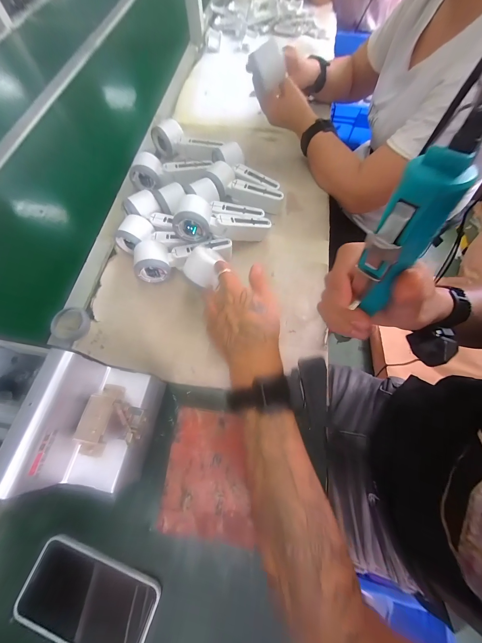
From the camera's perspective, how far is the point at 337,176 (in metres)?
0.467

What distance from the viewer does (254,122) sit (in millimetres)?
583

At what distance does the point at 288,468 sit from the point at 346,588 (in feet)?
0.279

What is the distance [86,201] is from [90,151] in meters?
0.331

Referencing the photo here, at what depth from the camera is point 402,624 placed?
499 millimetres

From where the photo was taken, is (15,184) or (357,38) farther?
(15,184)

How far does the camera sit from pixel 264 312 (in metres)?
0.273

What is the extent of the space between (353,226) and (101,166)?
1809 millimetres

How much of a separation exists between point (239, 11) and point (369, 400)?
1185mm

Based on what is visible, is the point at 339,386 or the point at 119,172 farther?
the point at 119,172

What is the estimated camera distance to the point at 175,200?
1.490 ft

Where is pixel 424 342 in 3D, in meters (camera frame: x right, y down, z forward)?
(0.203, 0.023, 0.267)

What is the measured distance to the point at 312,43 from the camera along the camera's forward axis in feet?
2.426

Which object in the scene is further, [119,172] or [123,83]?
[119,172]

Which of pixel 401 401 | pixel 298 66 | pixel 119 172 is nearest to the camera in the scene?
pixel 401 401

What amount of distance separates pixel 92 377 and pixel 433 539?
1.589 ft

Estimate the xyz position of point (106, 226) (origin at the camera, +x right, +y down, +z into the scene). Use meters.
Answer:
(-0.265, -0.187, 0.477)

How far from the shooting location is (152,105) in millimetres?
1594

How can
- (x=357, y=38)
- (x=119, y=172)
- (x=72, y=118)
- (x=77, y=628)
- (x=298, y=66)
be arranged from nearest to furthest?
(x=77, y=628)
(x=298, y=66)
(x=357, y=38)
(x=72, y=118)
(x=119, y=172)

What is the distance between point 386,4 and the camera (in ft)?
2.941

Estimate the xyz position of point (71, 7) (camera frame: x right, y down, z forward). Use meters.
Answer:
(-0.748, -1.388, 1.070)

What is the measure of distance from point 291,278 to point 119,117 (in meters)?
1.876

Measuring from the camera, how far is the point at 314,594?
0.178m
